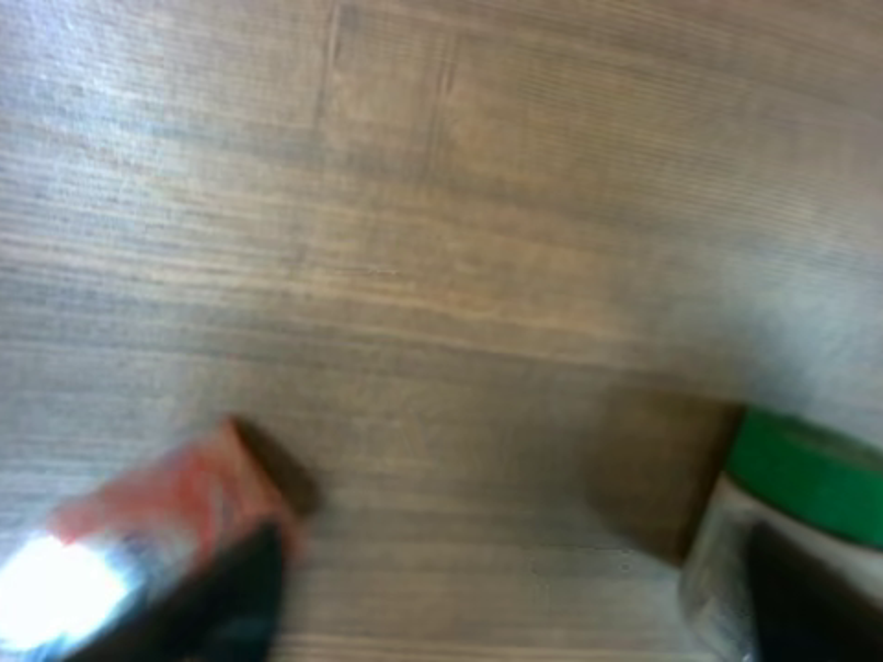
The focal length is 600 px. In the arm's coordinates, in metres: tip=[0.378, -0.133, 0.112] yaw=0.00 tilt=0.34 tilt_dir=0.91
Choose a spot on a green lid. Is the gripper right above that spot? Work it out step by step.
Green lid: pixel (821, 477)
Going straight down, the gripper lands at: (442, 359)
Gap right in the image ≈ 0.118 m
Gap up in the image ≈ -0.031 m
Image right, in the arm's axes = (cos(yaw), sin(yaw)) = (cos(0.00), sin(0.00)) = (1.000, 0.000)
Image up, in the arm's axes = (-sin(yaw), cos(yaw)) = (0.000, 1.000)
Move = gap right × image right + gap up × image up = 0.118 × (1.000, 0.000) + (-0.031) × (0.000, 1.000) = (0.118, -0.031) m
New position = tip + move = (0.378, -0.133) + (0.118, -0.031) = (0.496, -0.164) m
Distance to move = √(0.118² + (-0.031)²) = 0.122 m
Lined up (within 0.02 m)? 0.122 ≥ 0.02, so no
